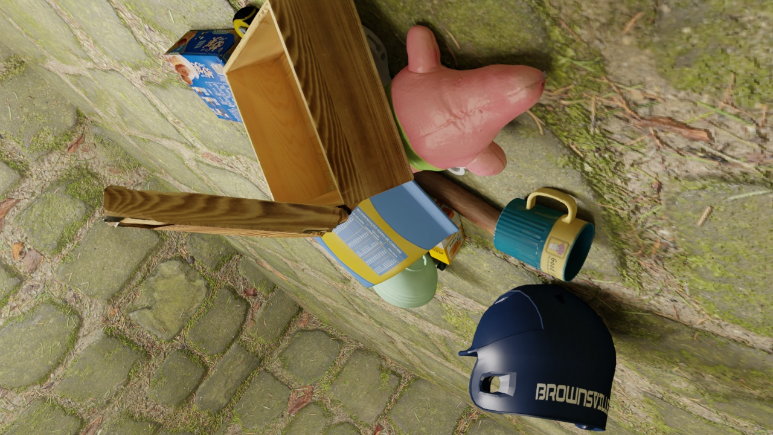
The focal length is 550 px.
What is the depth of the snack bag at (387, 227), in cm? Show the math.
Opposite edges: (342, 265), (434, 201)
True span ≈ 18.0 cm
Span in the image = √((434 − 342)² + (265 − 201)²) = 112 px
Depth = focal length × true span / span in the image = 550 × 18.0 / 112 = 88.4 cm
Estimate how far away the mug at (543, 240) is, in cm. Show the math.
Opposite edges: (501, 211), (588, 254)
True span ≈ 12.7 cm
Span in the image = √((588 − 501)² + (254 − 211)²) = 97 px
Depth = focal length × true span / span in the image = 550 × 12.7 / 97 = 72.0 cm
